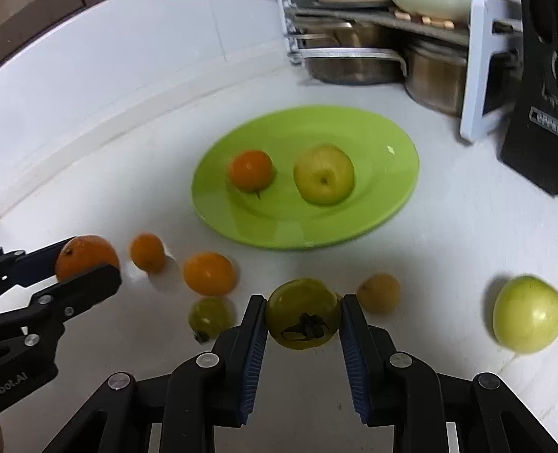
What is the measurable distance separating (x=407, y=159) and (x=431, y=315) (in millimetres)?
147

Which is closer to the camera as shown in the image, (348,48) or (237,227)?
(237,227)

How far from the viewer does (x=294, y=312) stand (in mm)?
110

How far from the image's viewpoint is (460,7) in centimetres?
20.1

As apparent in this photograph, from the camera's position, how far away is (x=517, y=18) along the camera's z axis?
18.1cm

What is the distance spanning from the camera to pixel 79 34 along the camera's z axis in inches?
13.71

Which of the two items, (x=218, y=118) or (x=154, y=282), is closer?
(x=154, y=282)

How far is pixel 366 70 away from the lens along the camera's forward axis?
40.2cm

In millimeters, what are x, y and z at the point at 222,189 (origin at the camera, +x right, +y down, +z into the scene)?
(-54, -36, 287)

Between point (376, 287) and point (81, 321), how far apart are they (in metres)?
0.25

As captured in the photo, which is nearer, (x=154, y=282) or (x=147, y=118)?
(x=154, y=282)

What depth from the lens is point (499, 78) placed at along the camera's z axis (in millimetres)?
269

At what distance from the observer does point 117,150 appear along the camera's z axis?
0.44 metres

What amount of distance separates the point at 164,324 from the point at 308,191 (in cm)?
15.4

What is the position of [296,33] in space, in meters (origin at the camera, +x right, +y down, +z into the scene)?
(0.023, -0.310, 0.415)

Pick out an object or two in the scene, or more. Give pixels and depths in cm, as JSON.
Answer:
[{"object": "green tomato", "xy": [303, 314], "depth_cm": 10.9}]

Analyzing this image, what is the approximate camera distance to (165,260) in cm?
24.8

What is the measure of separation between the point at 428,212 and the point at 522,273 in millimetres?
97
